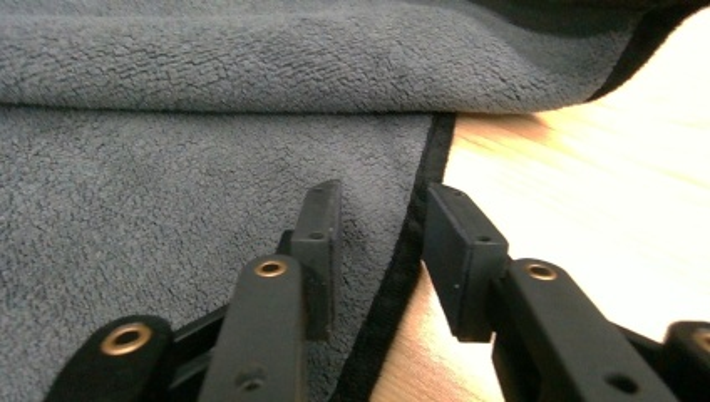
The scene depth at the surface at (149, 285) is 96 mm.
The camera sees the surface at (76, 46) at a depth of 132 mm.
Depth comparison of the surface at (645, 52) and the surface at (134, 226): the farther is the surface at (645, 52).
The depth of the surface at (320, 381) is 85 mm.
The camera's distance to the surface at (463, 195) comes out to 91 mm.
